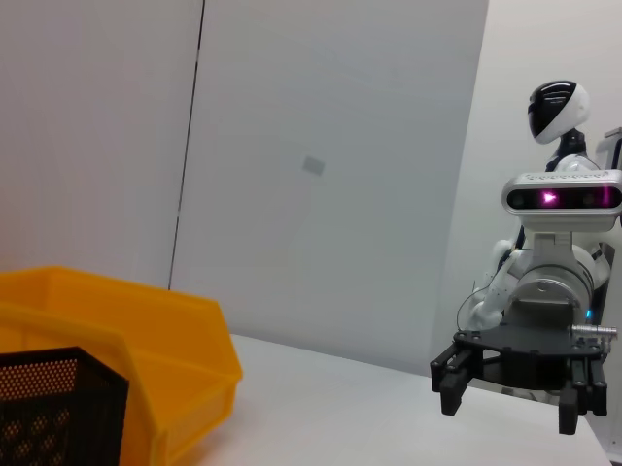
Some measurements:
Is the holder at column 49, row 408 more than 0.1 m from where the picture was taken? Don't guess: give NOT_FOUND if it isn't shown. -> yes
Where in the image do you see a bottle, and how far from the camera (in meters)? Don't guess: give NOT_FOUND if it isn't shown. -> NOT_FOUND
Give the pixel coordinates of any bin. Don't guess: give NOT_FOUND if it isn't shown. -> column 146, row 340
